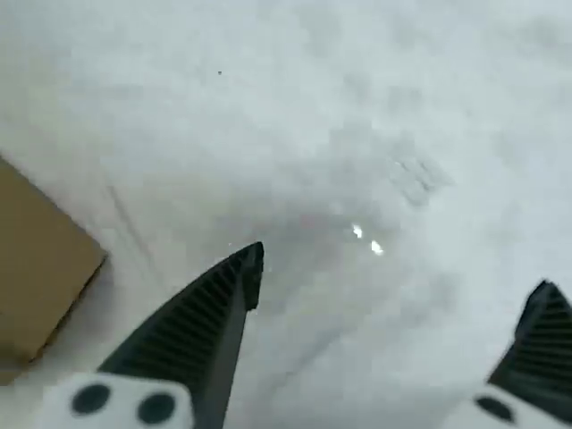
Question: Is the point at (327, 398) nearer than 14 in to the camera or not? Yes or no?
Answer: Yes.

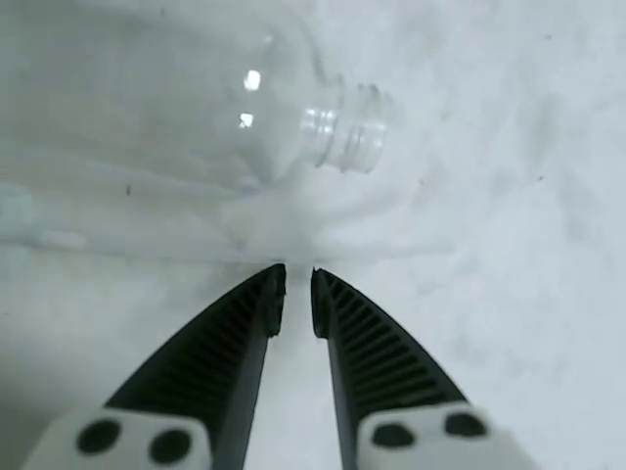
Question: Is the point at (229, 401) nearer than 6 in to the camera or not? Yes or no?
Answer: Yes.

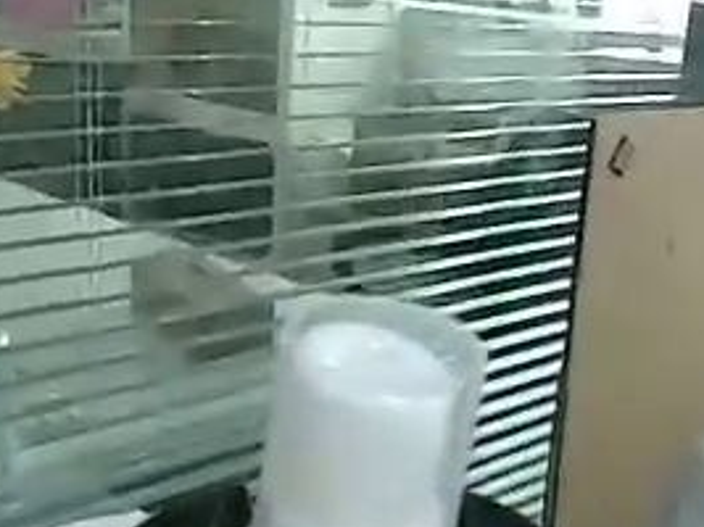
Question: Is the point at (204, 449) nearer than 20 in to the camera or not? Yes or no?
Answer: No.

